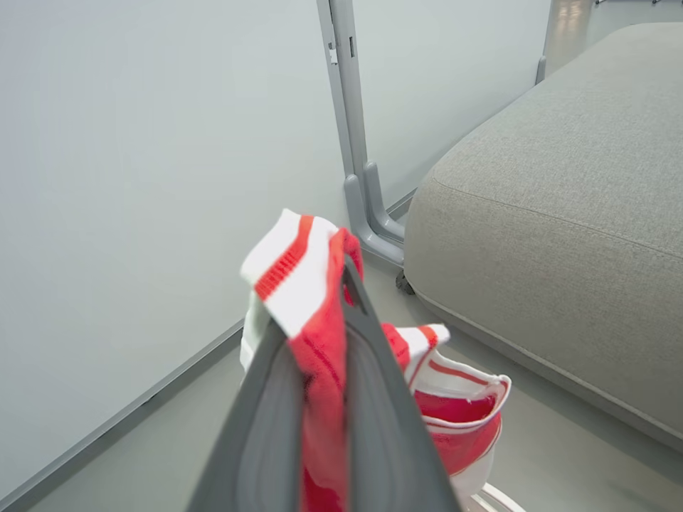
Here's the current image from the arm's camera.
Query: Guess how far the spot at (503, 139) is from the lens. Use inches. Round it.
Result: 23
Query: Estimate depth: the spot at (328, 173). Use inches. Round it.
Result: 30
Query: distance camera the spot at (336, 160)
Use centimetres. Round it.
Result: 77
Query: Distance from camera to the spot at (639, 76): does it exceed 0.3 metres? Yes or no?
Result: yes
